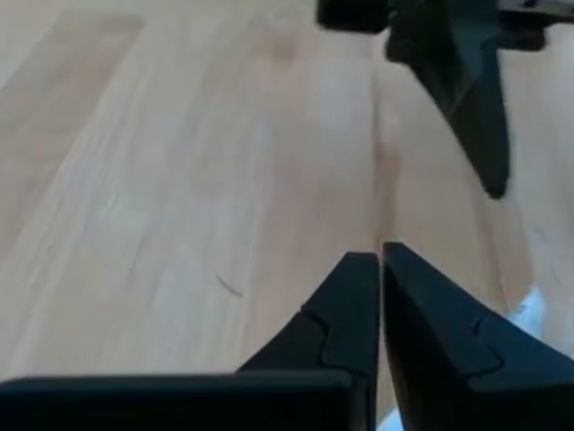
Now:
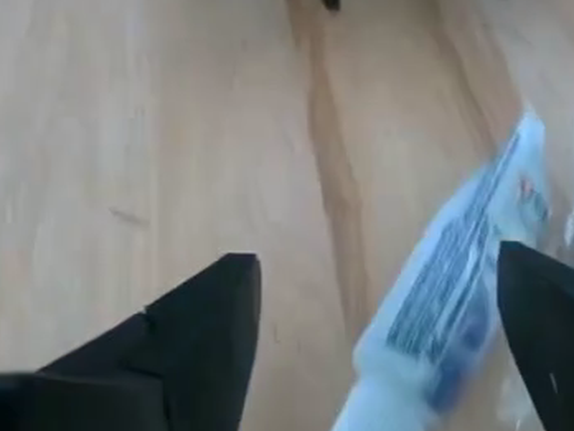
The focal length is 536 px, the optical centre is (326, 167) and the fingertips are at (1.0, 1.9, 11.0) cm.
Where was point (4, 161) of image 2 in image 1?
[147, 217]
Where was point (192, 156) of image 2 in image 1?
[283, 253]
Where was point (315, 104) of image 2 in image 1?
[380, 240]
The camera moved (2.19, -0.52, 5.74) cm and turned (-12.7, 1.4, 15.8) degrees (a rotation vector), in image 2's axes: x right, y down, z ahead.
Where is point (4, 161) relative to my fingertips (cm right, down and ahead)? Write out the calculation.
Match in image 1: (147, 217)
Lens distortion: small
Corrected for the turn = (147, 217) rotated by (12.7, -1.4, -15.8) degrees = (138, 148)
Parallax in x = 138 − 4 = 134 px
Pixels from centre = 138 − 326 = -188 px
Depth = (focal length × move right − pixels from centre × move ahead) / parallax = (536 × 2.19 − (-188) × 5.74) / 134 = (1173.84 − (-1079.12)) / 134 = 2252.96 / 134 = 16.8 cm
Right of the camera = (x − centre x) × depth / focal length = (4 − 326) × 16.8 / 536 = -10.1 cm
Down from the camera = (y − centre y) × depth / focal length = (161 − 167) × 16.8 / 536 = -0.2 cm
From the fingertips = (right, down, depth) − fingertips = (-10.1, -0.2, 16.8) − (1.0, 1.9, 11.0) = (-11.1, -2.1, 5.8) cm
Would closing now pinch that exact spot? no
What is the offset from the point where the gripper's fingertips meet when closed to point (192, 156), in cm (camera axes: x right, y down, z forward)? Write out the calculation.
Match in image 1: (283, 253)
Lens distortion: small
Corrected for the turn = (283, 253) rotated by (12.7, -1.4, -15.8) degrees = (279, 145)
Parallax in x = 279 − 192 = 87 px
Pixels from centre = 279 − 326 = -47 px
Depth = (focal length × move right − pixels from centre × move ahead) / parallax = (536 × 2.19 − (-47) × 5.74) / 87 = (1173.84 − (-269.78)) / 87 = 1443.62 / 87 = 16.6 cm
Right of the camera = (x − centre x) × depth / focal length = (192 − 326) × 16.6 / 536 = -4.2 cm
Down from the camera = (y − centre y) × depth / focal length = (156 − 167) × 16.6 / 536 = -0.3 cm
From the fingertips = (right, down, depth) − fingertips = (-4.2, -0.3, 16.6) − (1.0, 1.9, 11.0) = (-5.2, -2.2, 5.6) cm
Would closing now pinch that exact spot? no
